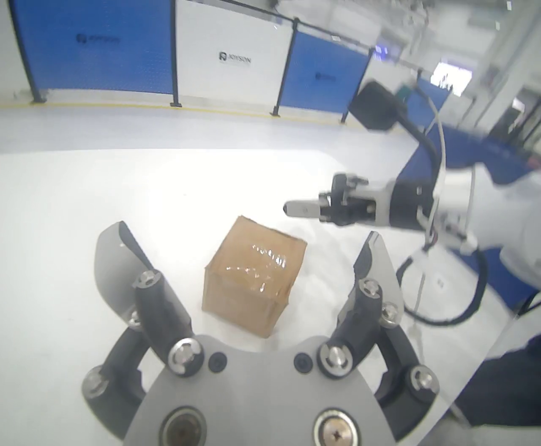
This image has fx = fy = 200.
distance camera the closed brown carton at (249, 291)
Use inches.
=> Roughly 6.5 in.
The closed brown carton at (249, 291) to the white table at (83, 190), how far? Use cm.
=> Roughly 34.0 cm in a straight line.
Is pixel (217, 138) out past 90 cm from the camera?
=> yes
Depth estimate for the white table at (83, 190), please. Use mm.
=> Roughly 320 mm from the viewpoint.
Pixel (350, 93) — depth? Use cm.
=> Roughly 334.8 cm from the viewpoint.
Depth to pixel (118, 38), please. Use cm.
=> Around 191.1 cm.
